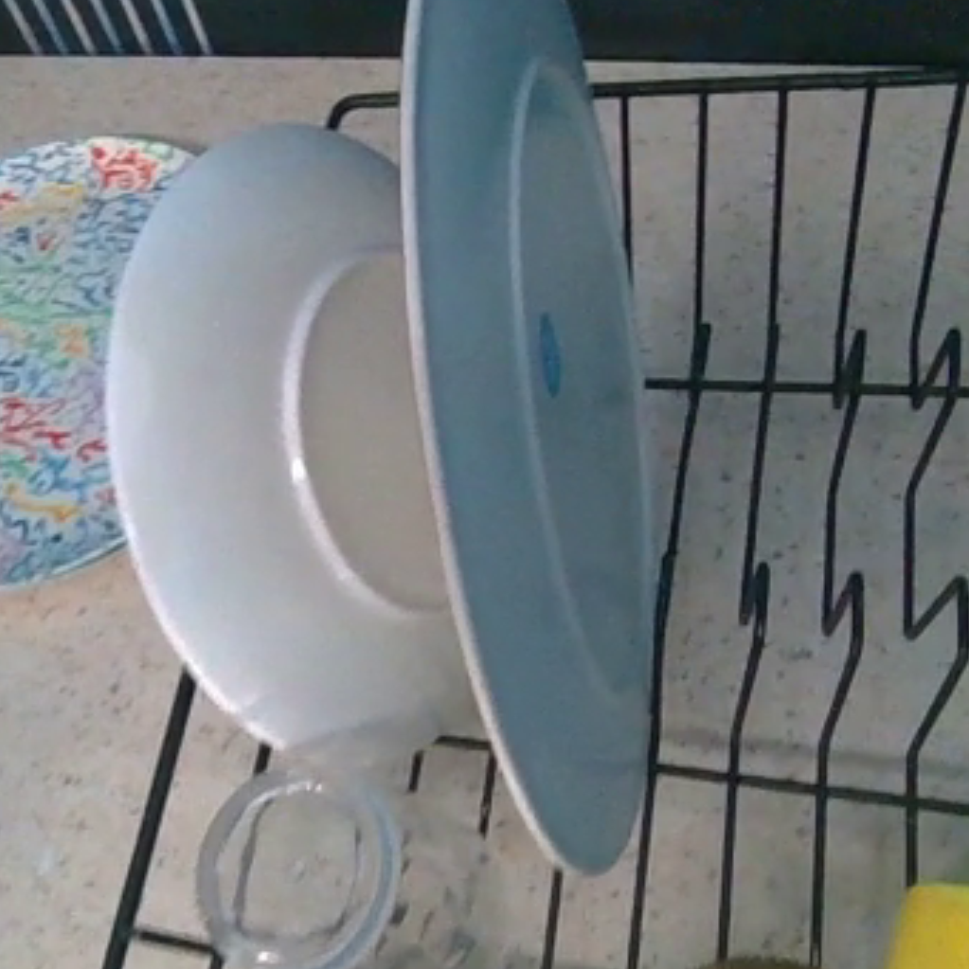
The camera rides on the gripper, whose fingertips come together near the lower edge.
* **the white plate at pixel (x=262, y=410) forward offset from the jaw tips along the tool axis:** 8.3 inches
* **the white plate at pixel (x=262, y=410) lateral offset relative to the gripper:** 1.1 inches to the left
